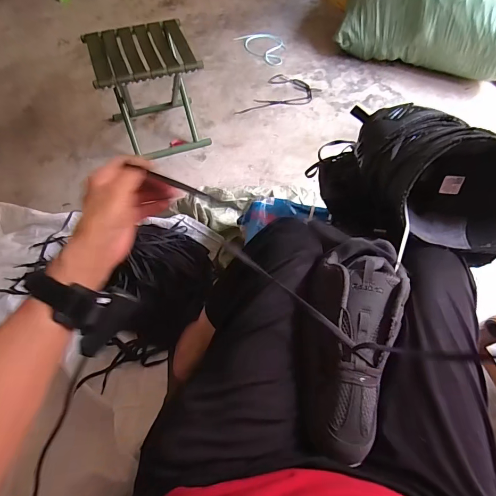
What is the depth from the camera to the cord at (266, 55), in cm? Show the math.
Edges: (236, 37), (280, 65)
True size parallel to the image plane: about 23.3 cm
Apparent size = sqrt((280 - 236)^2 + (65 - 37)^2) = 52 px
Focal length: about 330 px
Distance = focal length * true size / apparent size = 330 * 23.3 / 52 = 147.9 cm
